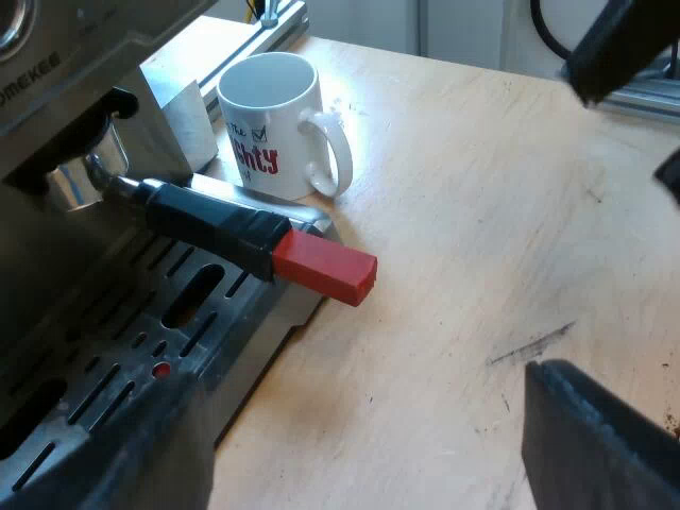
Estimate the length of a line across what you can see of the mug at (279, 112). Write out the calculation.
Physical size ≈ 12.1 cm
Endpoints: (262, 53), (305, 196)
Size in the image = √((305 − 262)² + (196 − 53)²) = 149 px
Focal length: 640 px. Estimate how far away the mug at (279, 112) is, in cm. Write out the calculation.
Distance from the camera = focal length × physical size / size in the image = 640 × 12.1 / 149 = 52.0 cm
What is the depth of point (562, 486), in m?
0.101
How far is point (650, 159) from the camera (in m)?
0.547
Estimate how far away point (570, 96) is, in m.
0.618
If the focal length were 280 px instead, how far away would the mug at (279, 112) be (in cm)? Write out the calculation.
Distance from the camera = focal length × physical size / size in the image = 280 × 12.1 / 149 = 22.7 cm
